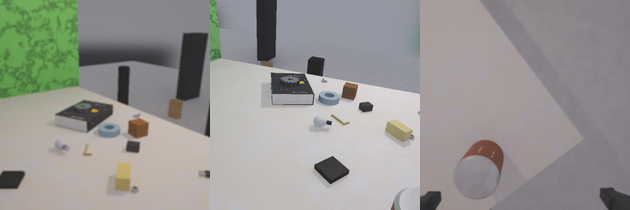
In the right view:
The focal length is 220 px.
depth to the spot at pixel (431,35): 0.432 m
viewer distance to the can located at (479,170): 0.345 m
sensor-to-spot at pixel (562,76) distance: 1.133 m
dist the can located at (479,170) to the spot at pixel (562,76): 0.864 m
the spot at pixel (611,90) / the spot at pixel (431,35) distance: 0.943 m
